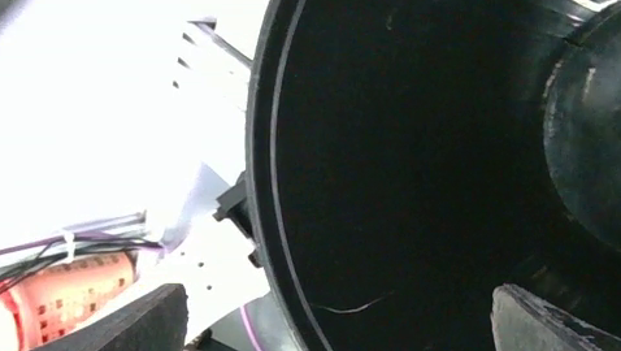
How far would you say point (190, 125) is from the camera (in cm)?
69.6

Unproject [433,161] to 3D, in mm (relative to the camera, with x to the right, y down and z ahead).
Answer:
(67, -7, 306)

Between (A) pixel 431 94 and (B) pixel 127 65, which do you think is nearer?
(A) pixel 431 94

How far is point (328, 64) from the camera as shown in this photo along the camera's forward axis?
241 millimetres

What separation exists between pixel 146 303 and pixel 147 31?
57.8cm

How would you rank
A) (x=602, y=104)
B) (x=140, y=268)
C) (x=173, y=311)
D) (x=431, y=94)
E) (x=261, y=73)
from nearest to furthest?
(x=173, y=311), (x=261, y=73), (x=431, y=94), (x=602, y=104), (x=140, y=268)

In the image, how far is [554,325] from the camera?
10.4 centimetres

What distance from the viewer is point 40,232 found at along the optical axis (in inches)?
27.40

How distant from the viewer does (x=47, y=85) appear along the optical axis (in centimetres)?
60.2

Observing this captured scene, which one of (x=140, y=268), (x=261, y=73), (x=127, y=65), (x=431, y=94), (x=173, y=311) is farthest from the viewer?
(x=140, y=268)

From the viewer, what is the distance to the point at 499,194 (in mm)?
337

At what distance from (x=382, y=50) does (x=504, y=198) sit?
0.137 meters

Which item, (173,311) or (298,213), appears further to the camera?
(298,213)

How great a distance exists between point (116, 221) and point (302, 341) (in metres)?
0.606

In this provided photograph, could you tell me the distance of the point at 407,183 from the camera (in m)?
0.292

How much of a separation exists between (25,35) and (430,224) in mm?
454

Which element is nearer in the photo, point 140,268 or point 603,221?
point 603,221

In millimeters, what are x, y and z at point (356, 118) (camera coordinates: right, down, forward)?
(22, -26, 264)

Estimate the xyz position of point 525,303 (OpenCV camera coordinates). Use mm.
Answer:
(48, 29, 121)

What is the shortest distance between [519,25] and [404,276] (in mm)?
153

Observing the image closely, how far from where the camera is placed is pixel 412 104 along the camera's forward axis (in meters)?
0.288

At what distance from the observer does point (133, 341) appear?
0.368ft

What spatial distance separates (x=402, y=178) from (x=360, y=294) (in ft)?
0.221
